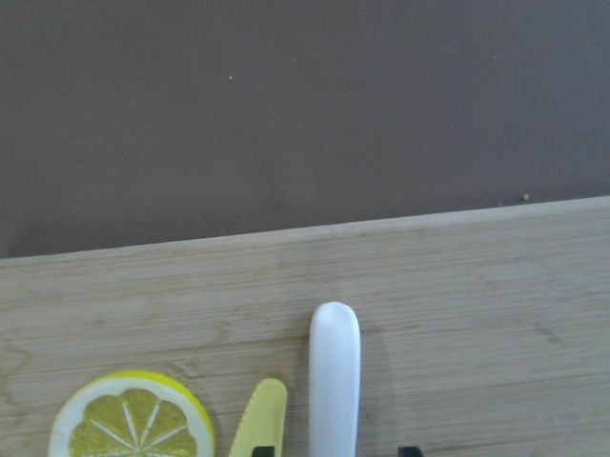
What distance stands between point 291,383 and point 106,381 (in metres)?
0.065

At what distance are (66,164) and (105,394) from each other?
3.46 inches

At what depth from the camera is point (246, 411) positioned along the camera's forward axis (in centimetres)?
15.8

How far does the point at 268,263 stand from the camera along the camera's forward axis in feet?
0.519

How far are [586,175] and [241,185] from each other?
0.137 metres

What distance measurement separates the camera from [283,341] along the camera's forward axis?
15.9cm

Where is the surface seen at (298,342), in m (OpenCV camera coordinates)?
(-0.002, 0.040, 0.159)

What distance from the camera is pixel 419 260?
0.159 m

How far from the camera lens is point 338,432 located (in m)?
0.146

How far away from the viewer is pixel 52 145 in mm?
171

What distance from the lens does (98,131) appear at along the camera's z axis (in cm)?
17.1

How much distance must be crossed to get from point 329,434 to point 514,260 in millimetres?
89

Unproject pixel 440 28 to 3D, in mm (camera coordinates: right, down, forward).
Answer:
(52, -79, 171)

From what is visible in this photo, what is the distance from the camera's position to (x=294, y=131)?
0.173m

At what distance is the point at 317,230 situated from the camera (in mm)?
159

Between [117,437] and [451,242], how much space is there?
5.39 inches

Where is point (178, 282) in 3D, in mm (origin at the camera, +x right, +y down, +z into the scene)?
(-45, 18, 158)

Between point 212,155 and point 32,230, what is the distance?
7.6 centimetres
